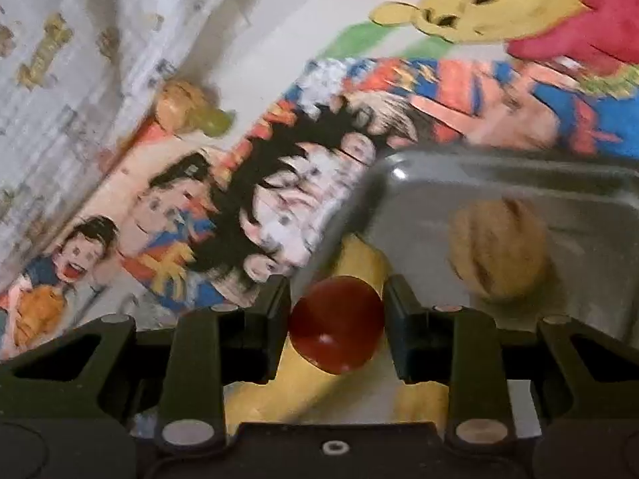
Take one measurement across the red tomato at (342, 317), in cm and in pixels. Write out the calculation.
True size ≈ 2.7 cm
Edges: (309, 362), (368, 284)
Size in pixels = √((368 - 309)² + (362 - 284)²) = 98 px
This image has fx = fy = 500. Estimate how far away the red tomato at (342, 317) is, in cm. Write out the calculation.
Depth = focal length × true size / size in pixels = 500 × 2.7 / 98 = 13.8 cm
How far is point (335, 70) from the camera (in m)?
0.453
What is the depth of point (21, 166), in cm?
39.5
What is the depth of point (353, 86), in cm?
42.5
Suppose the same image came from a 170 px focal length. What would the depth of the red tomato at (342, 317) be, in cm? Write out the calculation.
Depth = focal length × true size / size in pixels = 170 × 2.7 / 98 = 4.7 cm
